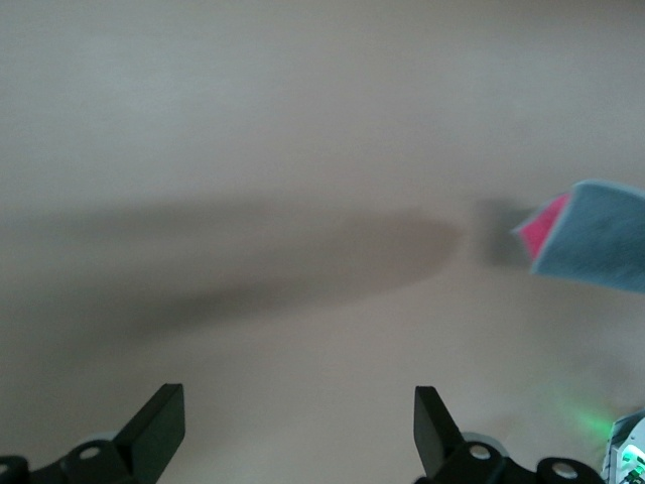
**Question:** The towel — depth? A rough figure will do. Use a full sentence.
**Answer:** From the viewpoint of this photo, the towel is 0.43 m away.

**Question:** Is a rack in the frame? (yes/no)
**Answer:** no

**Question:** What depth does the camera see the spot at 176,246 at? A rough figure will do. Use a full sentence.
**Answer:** The distance from the camera to the spot at 176,246 comes out to 0.40 m.

